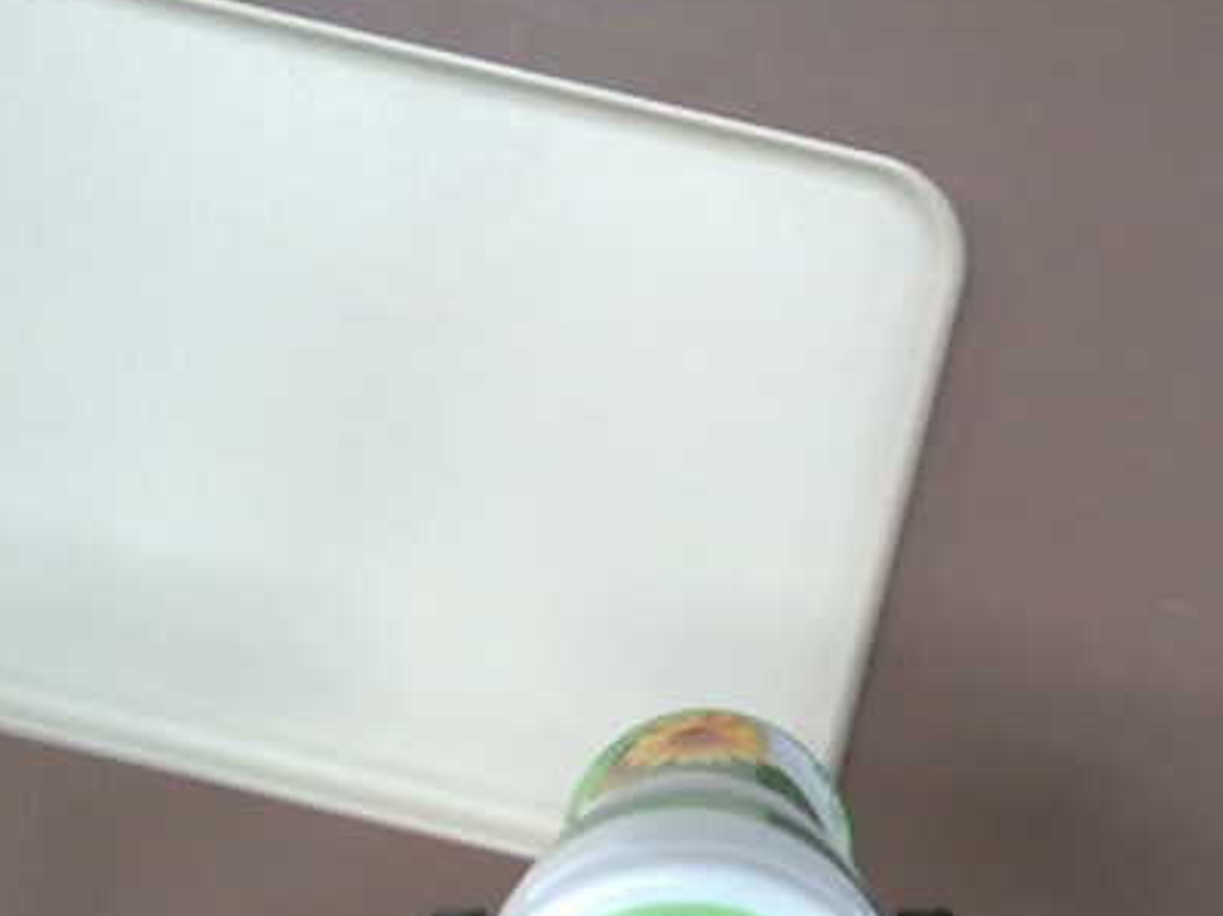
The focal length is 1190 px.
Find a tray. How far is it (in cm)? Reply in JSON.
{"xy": [330, 419], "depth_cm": 41.6}
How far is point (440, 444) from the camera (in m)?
0.416
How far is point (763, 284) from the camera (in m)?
0.403
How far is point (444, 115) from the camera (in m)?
0.397
